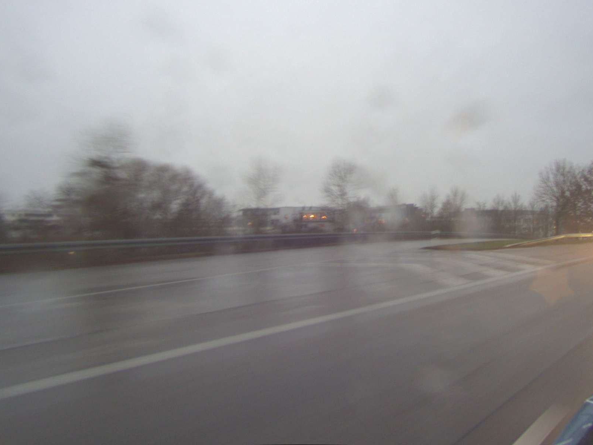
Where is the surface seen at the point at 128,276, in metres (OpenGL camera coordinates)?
(-4.46, -1.39, -9.86)

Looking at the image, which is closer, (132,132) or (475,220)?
(132,132)

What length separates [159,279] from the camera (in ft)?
31.6

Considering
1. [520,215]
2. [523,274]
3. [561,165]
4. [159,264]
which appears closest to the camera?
[523,274]

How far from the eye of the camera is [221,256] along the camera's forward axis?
15.2 meters

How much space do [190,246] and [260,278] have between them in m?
11.2

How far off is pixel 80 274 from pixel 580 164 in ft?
145

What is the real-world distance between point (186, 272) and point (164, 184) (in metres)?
30.9

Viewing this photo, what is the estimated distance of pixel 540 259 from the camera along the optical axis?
14458 millimetres

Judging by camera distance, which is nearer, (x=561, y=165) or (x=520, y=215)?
(x=561, y=165)

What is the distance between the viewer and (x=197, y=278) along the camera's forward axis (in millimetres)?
9632

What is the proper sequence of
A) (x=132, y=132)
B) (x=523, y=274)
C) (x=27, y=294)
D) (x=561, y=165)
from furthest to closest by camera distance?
(x=561, y=165) > (x=132, y=132) > (x=523, y=274) > (x=27, y=294)

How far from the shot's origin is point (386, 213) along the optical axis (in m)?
39.3

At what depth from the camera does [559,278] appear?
9.68m

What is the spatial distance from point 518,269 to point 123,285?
453 inches

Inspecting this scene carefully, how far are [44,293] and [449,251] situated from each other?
16469 millimetres

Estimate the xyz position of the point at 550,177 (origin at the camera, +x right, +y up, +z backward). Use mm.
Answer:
(26414, 4495, -37761)

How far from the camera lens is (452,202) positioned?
54.3m

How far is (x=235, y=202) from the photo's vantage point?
25.1 metres

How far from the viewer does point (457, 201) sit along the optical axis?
5454 centimetres

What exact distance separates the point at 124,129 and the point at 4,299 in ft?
34.9

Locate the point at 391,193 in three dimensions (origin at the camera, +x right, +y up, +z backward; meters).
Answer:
(10.29, 3.07, -39.78)

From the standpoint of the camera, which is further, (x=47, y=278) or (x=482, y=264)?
(x=482, y=264)
